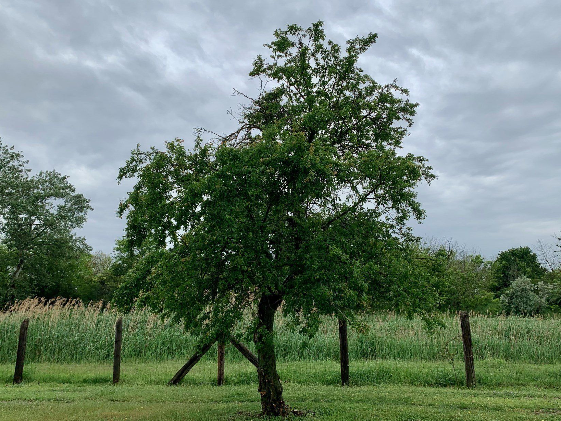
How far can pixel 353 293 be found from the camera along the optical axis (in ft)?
18.9

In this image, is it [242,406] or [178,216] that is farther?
[242,406]

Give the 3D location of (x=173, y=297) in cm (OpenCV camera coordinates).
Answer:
(-159, 128, 667)

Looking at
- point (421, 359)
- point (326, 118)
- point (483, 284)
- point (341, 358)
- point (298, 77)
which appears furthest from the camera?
point (483, 284)

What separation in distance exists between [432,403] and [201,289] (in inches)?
190

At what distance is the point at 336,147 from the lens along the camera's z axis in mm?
8294

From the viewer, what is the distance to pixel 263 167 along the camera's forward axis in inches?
249

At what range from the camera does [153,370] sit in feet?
41.4

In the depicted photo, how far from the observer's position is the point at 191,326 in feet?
21.9

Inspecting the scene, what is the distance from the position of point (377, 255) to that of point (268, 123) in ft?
12.8

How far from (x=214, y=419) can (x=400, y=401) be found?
3.53 m

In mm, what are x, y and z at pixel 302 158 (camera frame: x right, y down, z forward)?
(302, -713, 6151)

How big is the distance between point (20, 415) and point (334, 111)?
7.49m

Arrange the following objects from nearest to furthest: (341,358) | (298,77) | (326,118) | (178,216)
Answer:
1. (178,216)
2. (326,118)
3. (298,77)
4. (341,358)

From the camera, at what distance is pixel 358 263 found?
5.96m

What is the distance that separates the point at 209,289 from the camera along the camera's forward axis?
7.01 metres

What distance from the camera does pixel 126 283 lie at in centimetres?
763

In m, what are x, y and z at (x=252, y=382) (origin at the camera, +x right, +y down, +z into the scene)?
(-0.69, 4.33, 11.27)

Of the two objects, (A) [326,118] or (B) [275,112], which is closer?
(A) [326,118]

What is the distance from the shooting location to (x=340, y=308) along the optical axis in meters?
6.46

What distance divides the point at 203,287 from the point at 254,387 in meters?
4.93

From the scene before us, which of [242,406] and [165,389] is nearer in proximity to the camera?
[242,406]

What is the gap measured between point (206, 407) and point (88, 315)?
8.83 meters
